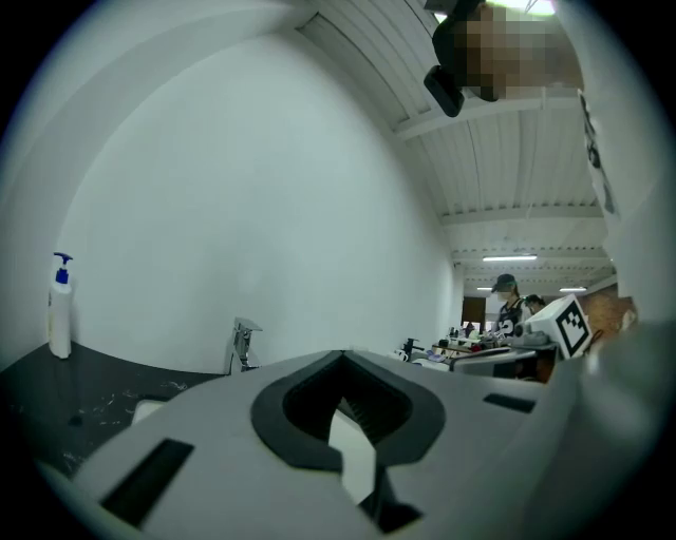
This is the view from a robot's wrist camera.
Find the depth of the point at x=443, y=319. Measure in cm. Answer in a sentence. The z-distance from the camera to the point at x=443, y=319 is 254.6cm.
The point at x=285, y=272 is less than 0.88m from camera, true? yes
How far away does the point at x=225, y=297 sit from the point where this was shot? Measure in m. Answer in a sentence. The point at x=225, y=297 sits 0.377m from the camera.
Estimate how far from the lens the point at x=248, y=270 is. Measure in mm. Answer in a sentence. The point at x=248, y=270 sits 426mm from the camera.
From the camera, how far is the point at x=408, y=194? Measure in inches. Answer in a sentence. Seen from the camera, the point at x=408, y=194 lies at a depth of 53.6in.
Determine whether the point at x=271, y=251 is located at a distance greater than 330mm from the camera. yes
